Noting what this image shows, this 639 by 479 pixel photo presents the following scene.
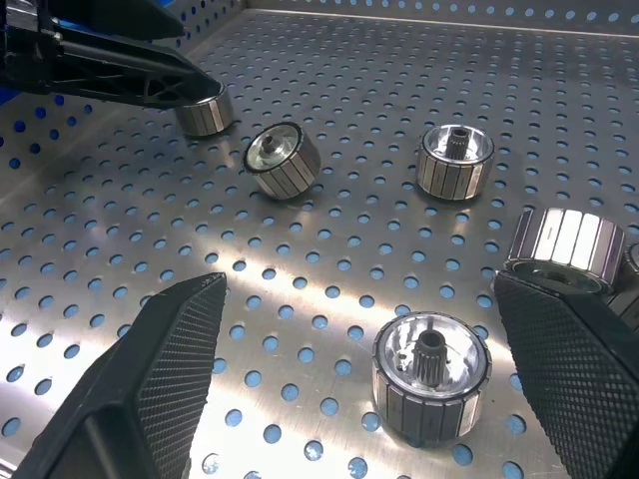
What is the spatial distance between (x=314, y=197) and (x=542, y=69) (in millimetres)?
227

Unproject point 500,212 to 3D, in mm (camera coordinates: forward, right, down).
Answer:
(211, 100, -15)

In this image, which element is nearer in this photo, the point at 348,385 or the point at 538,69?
the point at 348,385

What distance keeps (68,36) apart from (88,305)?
13.1cm

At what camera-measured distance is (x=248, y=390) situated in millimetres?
157

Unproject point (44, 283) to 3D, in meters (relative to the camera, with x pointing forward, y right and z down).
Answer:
(0.201, -0.139, 0.023)

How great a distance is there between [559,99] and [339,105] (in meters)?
0.157

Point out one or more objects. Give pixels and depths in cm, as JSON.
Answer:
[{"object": "upright roller", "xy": [430, 374], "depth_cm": 12.3}]

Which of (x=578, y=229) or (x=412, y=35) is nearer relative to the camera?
(x=578, y=229)

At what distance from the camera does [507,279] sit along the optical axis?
9.7 cm

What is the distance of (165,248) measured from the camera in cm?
21.2

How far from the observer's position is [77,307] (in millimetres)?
191

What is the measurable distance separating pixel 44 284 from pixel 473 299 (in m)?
0.211

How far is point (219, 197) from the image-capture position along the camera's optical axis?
9.34 inches

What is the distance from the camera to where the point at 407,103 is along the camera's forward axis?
0.291 meters

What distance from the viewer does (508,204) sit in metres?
0.214

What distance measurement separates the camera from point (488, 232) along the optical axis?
0.202 meters

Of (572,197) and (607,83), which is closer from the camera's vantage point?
(572,197)
